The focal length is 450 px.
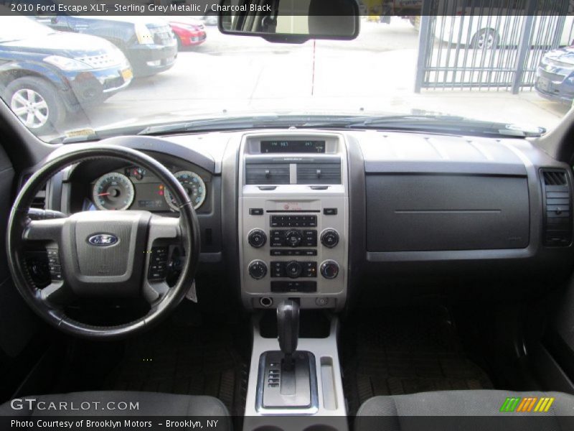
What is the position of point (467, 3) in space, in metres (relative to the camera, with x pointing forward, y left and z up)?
(3.58, -1.42, 1.67)

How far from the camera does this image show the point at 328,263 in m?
2.10

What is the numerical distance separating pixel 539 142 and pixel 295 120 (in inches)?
50.5

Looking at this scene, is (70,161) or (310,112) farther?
(310,112)

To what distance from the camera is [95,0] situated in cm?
219

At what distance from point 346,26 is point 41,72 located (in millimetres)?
1620

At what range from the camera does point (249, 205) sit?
2.05 m

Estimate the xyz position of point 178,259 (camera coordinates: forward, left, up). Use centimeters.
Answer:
(180, 43, -18)

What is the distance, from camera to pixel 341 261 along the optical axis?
2113 mm

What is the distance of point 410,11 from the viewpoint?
3.47 m

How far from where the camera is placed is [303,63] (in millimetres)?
3467

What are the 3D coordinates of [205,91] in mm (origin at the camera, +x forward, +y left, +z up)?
(3090, 554, 841)

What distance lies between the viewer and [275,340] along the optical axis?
7.40 ft

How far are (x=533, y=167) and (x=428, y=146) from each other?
0.50 meters

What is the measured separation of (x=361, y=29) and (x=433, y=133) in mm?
729

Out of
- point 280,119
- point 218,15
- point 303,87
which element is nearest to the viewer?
point 218,15

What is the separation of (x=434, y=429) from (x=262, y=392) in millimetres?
720

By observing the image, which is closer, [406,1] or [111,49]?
[111,49]

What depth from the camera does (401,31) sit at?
153 inches

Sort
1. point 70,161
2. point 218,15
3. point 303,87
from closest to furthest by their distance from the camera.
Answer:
point 70,161
point 218,15
point 303,87

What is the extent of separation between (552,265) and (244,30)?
184 cm

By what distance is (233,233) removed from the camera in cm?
209

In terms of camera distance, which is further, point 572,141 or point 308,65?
point 308,65
